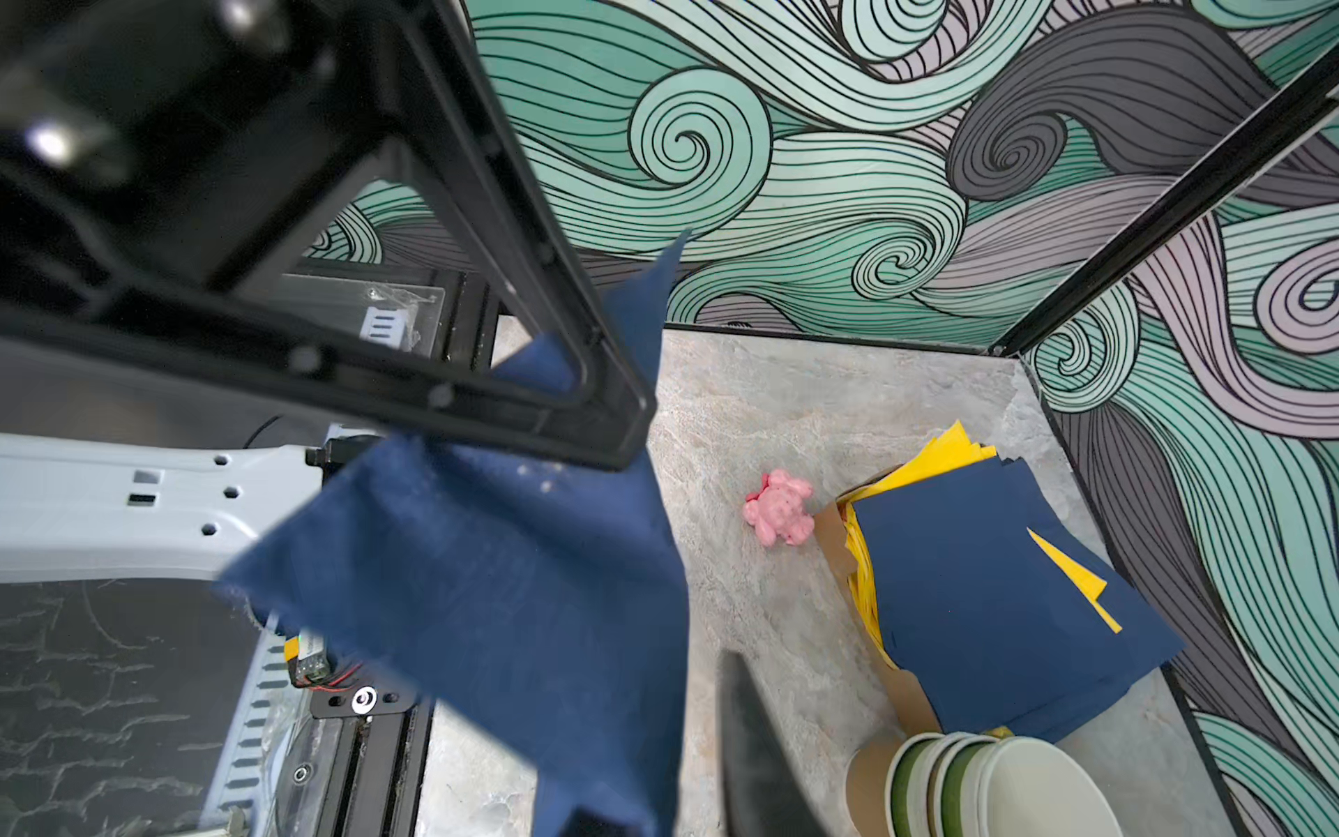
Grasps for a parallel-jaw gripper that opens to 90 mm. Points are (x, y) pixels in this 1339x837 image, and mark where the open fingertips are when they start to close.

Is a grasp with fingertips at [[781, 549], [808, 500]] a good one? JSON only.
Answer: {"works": false, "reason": "blocked"}

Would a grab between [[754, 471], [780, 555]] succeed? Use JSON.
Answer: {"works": true}

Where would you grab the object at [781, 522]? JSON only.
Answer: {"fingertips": [[766, 469], [788, 557]]}

